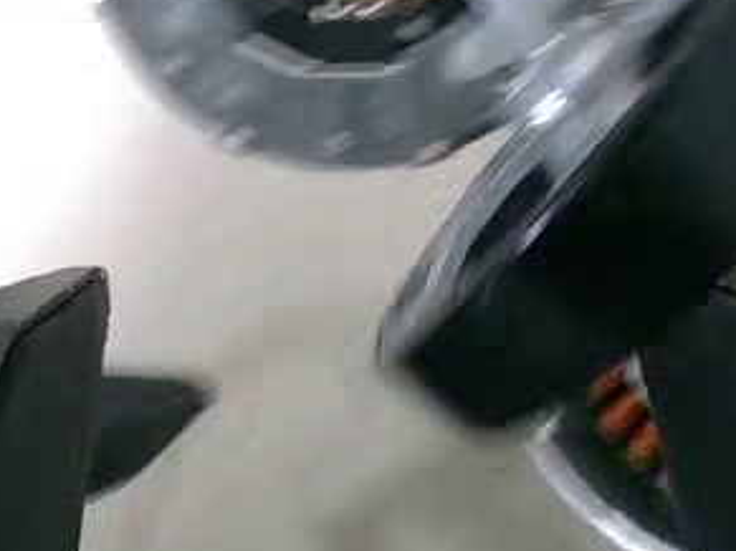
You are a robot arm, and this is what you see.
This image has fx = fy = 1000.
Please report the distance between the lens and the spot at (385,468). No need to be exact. 9 in.
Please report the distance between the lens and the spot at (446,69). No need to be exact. 7 in.
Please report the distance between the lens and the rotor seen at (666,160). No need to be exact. 3 in.
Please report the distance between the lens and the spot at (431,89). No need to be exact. 7 in.
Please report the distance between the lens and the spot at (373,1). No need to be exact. 7 in.
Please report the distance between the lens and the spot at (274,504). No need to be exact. 10 in.
